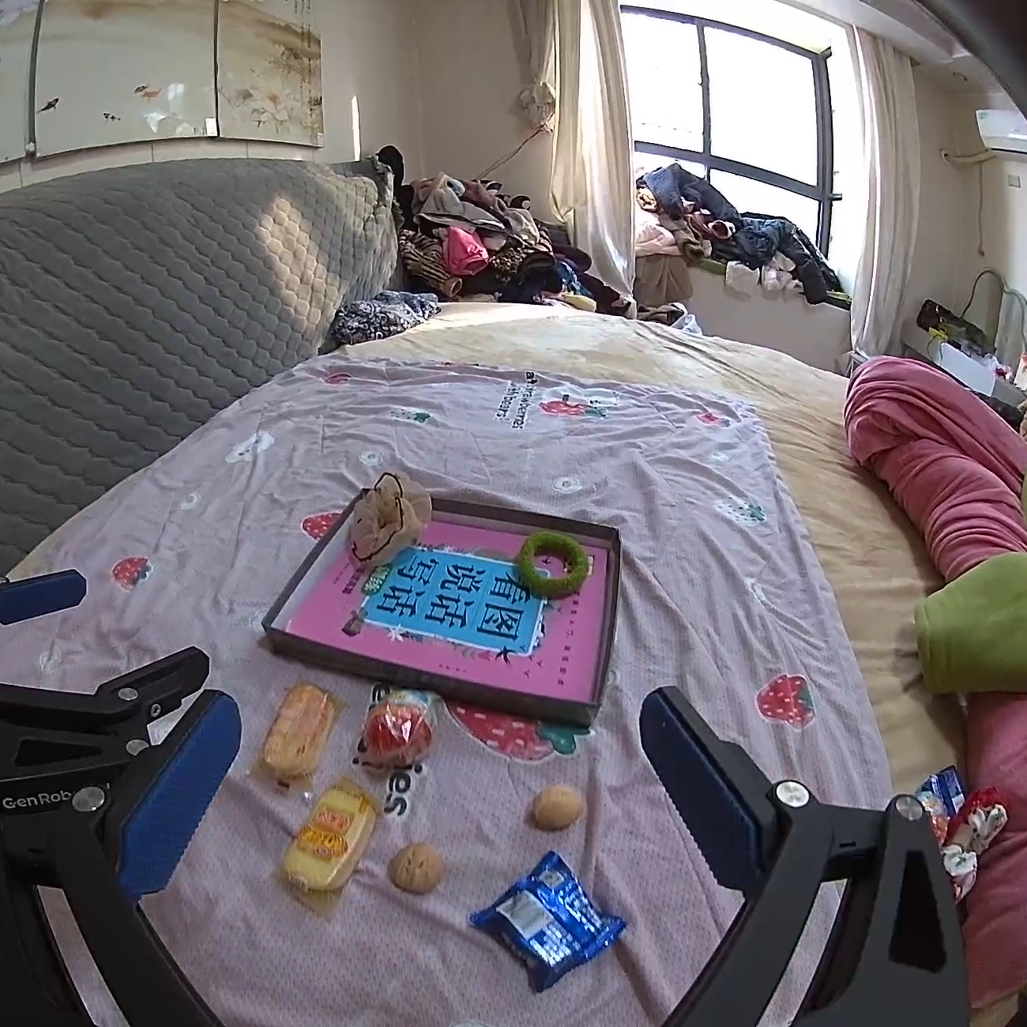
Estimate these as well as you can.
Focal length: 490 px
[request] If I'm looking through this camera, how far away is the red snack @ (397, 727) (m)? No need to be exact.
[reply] about 0.31m
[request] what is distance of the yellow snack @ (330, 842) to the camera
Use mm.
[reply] about 263mm
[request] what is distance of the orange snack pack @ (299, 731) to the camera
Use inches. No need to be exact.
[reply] about 13in
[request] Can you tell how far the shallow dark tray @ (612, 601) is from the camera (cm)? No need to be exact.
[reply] about 44cm
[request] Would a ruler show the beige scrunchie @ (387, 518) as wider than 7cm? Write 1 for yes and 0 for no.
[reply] 1
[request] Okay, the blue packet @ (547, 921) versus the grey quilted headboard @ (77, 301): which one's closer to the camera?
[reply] the blue packet
